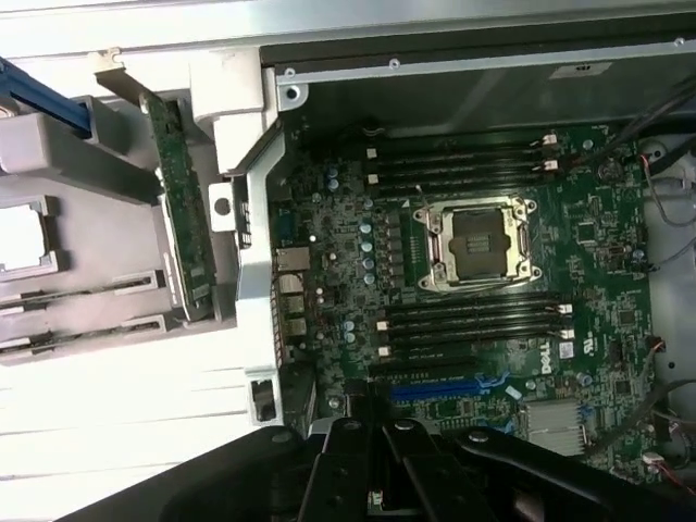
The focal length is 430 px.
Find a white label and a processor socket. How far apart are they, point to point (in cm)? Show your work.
White label: at (581, 73), depth ≈ 24.8 cm
Processor socket: at (476, 236), depth ≈ 35.2 cm
Gap across the image ≈ 9.4 cm
Depth gap = 35.2 - 24.8 = 10.4 cm
Total distance = √(gap across the image² + depth gap²) = √(9.4² + 10.4²) = 14.0 cm
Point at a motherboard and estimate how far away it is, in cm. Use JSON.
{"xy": [464, 271], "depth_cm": 35.1}
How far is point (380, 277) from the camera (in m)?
0.35
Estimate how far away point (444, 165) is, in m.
0.35
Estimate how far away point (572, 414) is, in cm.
35.1
